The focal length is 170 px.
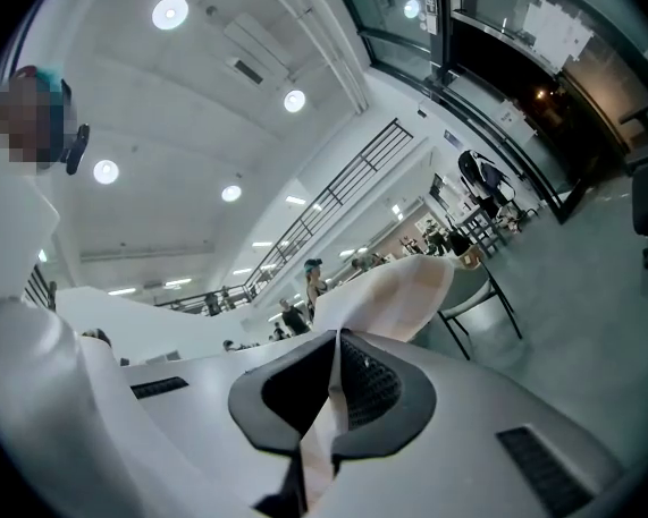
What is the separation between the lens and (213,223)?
6.14 metres

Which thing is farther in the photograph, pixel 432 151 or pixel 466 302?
pixel 432 151

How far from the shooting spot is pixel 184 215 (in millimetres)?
4936

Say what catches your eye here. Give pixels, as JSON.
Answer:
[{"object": "tablecloth", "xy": [404, 294]}]

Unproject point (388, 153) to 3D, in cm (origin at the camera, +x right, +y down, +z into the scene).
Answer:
(165.0, -274.6, 377.9)

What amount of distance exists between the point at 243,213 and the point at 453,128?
6.75 m

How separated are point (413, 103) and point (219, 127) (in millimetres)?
4686

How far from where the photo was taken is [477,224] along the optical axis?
2342 millimetres

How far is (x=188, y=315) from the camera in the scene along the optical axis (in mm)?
3366

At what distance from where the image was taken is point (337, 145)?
14.416ft

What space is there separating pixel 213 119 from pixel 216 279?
22.948 feet

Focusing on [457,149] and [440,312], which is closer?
[440,312]

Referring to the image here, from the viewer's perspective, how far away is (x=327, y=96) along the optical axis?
393.5cm

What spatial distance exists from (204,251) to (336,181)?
20.825 feet

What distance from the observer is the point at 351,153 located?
424.9 centimetres

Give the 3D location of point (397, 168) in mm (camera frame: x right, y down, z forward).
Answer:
(1752, -2184, 3553)

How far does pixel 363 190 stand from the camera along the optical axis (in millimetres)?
3967
